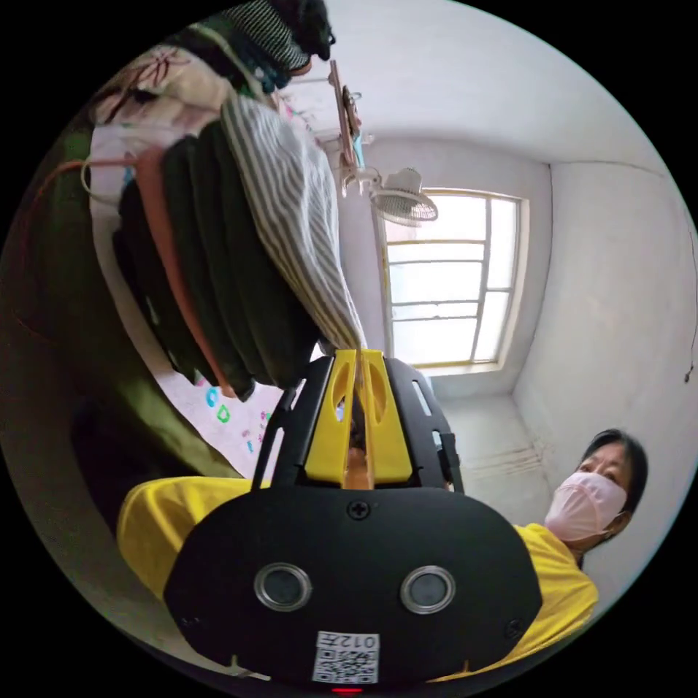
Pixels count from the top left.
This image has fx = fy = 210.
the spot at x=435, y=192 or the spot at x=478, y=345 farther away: The spot at x=478, y=345.
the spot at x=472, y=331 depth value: 2.7 meters.
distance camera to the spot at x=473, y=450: 2.3 meters.
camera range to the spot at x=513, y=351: 2.5 meters.
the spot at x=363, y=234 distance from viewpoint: 2.1 meters.
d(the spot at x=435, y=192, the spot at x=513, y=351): 2.4 meters.
